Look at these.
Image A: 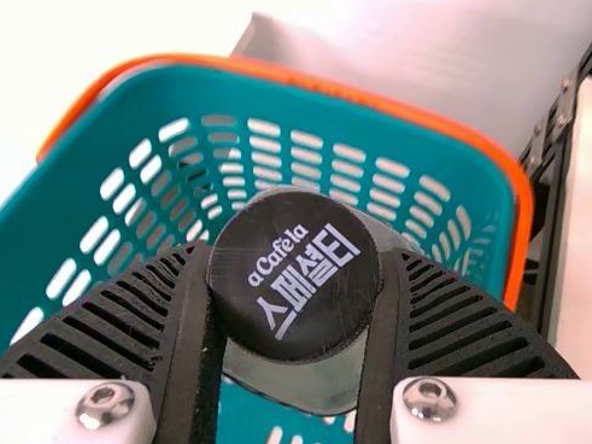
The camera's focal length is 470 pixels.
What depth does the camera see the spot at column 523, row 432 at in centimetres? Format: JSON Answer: {"result_cm": 6.0}
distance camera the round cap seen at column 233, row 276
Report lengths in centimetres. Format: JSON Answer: {"result_cm": 10.7}
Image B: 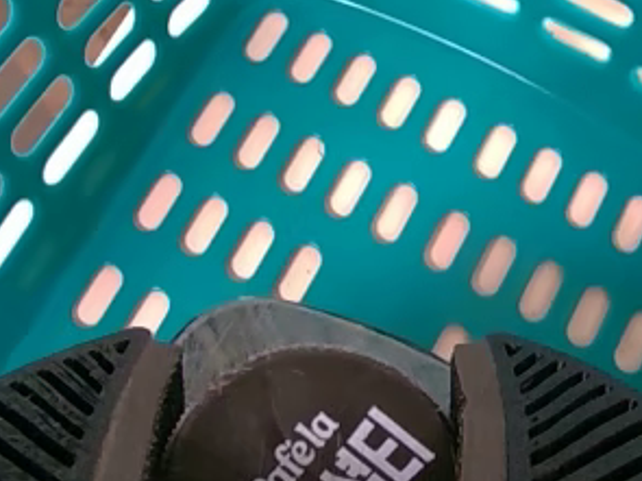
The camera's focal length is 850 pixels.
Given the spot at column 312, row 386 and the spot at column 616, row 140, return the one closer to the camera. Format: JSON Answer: {"result": "spot at column 312, row 386"}
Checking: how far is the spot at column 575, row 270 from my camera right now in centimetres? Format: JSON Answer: {"result_cm": 28.4}
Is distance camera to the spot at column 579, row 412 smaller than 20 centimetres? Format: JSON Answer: {"result": true}
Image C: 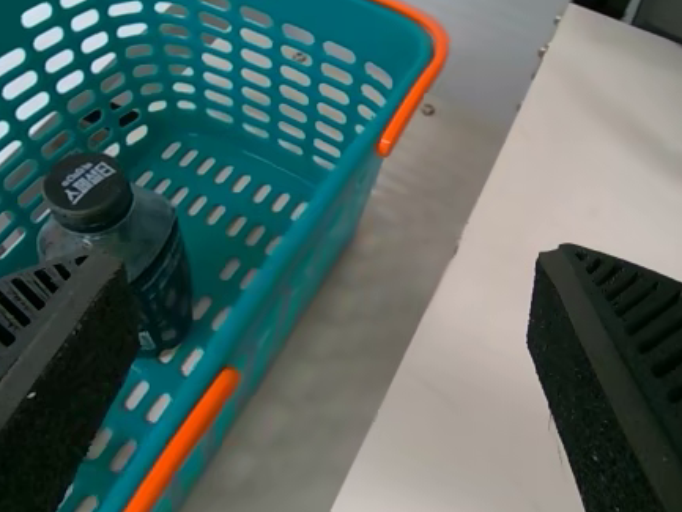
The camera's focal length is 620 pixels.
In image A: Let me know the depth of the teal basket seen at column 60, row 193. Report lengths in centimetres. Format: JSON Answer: {"result_cm": 28.1}
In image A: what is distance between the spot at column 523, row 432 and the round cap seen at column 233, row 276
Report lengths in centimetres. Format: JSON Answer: {"result_cm": 6.6}
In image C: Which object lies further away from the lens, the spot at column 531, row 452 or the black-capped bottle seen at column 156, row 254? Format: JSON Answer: {"result": "black-capped bottle seen at column 156, row 254"}
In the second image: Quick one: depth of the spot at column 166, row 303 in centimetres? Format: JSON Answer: {"result_cm": 28.2}
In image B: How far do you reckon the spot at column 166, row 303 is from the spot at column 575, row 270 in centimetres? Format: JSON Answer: {"result_cm": 13.7}
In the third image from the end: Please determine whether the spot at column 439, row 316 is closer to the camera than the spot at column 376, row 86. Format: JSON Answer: {"result": true}
